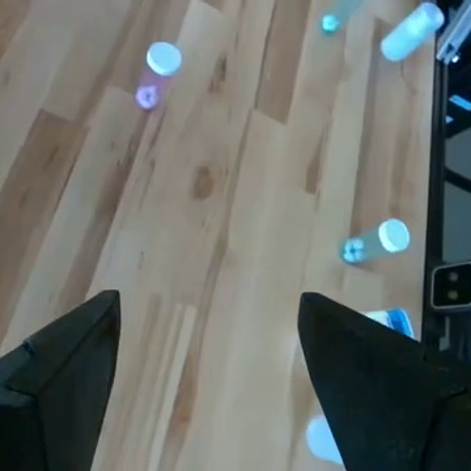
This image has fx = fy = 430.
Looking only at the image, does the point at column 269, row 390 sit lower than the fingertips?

Yes.

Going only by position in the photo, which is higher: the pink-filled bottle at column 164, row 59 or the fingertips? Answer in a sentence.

In the photo, the pink-filled bottle at column 164, row 59 appears higher than the fingertips.

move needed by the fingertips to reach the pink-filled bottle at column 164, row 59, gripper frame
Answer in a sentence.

Using the gripper's own axes, the move from the fingertips to the pink-filled bottle at column 164, row 59 is 2.3cm left, 7.4cm up and 26.1cm forward.

